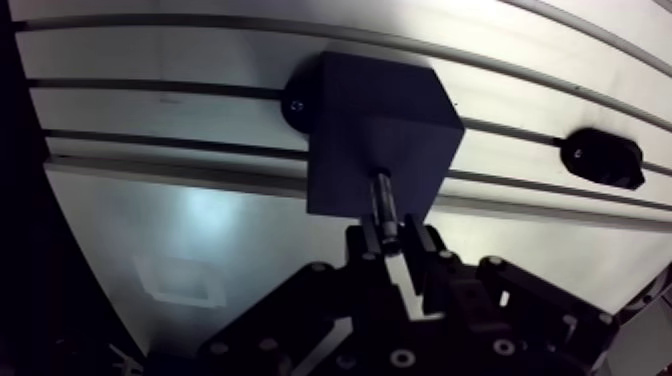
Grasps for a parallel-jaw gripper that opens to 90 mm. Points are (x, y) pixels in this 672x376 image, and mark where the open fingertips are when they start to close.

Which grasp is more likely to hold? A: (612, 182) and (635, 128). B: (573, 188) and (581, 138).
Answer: A

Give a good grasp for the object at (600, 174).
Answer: [[589, 183], [625, 124]]

